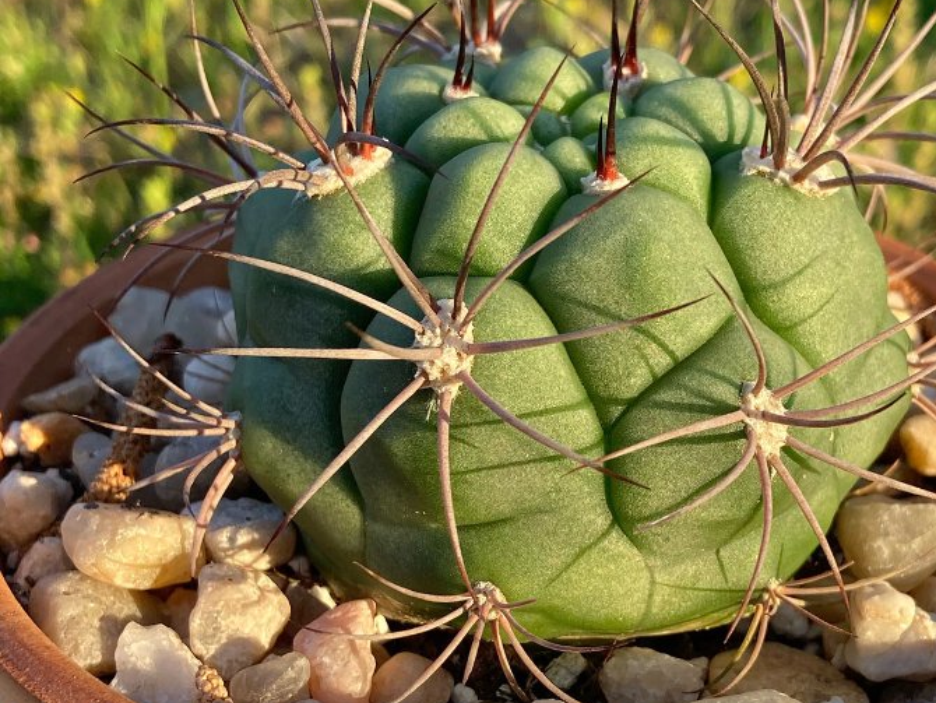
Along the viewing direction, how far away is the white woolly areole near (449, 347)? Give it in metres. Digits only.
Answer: 0.226
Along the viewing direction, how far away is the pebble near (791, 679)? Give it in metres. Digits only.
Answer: 0.263
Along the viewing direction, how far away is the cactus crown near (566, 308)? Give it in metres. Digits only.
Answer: 0.235
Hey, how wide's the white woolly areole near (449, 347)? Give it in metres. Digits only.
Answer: 0.007
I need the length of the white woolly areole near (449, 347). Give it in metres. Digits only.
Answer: 0.012
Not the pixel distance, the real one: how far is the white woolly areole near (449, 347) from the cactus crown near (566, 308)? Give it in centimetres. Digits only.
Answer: 1.8
